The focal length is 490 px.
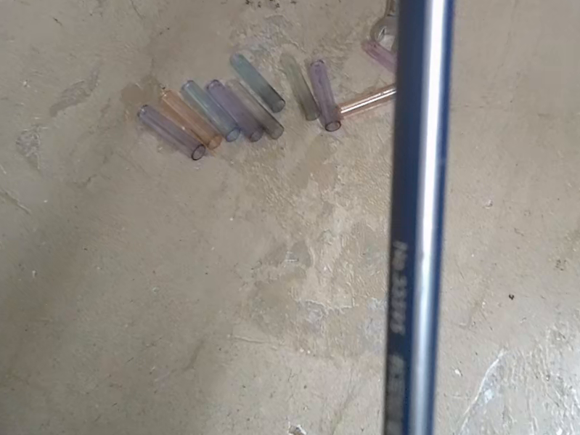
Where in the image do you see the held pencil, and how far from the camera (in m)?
(422, 142), 0.057 m

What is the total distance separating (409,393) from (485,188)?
23.6 centimetres

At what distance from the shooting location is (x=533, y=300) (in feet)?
0.810

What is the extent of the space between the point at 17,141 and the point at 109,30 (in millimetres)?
88

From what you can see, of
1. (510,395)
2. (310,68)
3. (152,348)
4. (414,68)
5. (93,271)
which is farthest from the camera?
(310,68)

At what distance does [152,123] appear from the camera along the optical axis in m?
0.322

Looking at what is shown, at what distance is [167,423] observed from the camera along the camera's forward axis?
0.262 metres

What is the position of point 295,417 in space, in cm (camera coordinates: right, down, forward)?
(0.6, 9.2, 25.1)

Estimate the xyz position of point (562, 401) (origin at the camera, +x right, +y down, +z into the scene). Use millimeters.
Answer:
(139, 88, 228)

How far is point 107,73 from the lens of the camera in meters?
0.345

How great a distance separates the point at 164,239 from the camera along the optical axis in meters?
0.297

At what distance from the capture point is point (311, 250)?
0.915 feet

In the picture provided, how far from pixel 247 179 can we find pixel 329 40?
108 mm

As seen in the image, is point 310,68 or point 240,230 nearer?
point 240,230

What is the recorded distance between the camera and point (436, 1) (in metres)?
0.053

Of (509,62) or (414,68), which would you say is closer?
(414,68)

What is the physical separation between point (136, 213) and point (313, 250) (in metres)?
0.103

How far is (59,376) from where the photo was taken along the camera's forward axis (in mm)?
280
